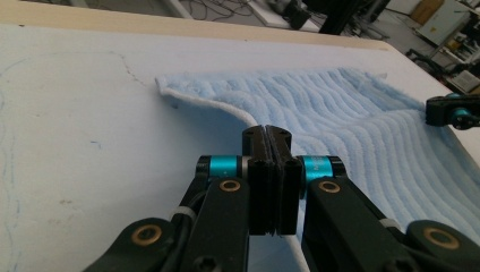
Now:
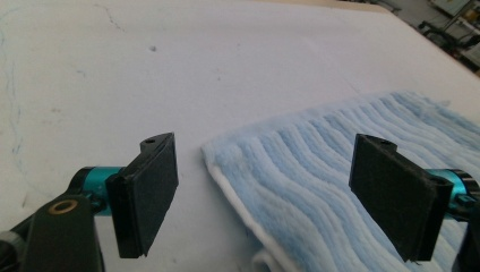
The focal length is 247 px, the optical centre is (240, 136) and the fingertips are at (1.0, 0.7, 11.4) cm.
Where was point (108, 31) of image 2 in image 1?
[124, 84]
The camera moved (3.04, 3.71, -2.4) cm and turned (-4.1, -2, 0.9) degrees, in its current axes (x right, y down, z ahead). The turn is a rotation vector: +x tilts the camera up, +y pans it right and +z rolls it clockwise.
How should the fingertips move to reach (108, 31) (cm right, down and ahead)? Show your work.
Match in image 1: (124, 84)
Lens distortion: small
Without the rotation = (124, 84) rotated by (4.1, 2, -0.9) degrees = (132, 68)
Shift in y = 68 − 31 = 37 px
Pixels from centre = 68 − 136 = -68 px
Depth = (focal length × move down − pixels from centre × move ahead) ÷ shift = (247 × 3.71 − (-68) × (-2.4)) ÷ 37 = (916.37 − 163.2) ÷ 37 = 753.17 ÷ 37 = 20.4 cm
Right of the camera ≈ -11.0 cm
Down from the camera ≈ -8.8 cm
Offset = (right, down, depth) − fingertips = (-11.0, -8.8, 20.4) − (1.0, 0.7, 11.4) = (-12.0, -9.5, 9.0) cm
Would closing now pinch that exact spot? no
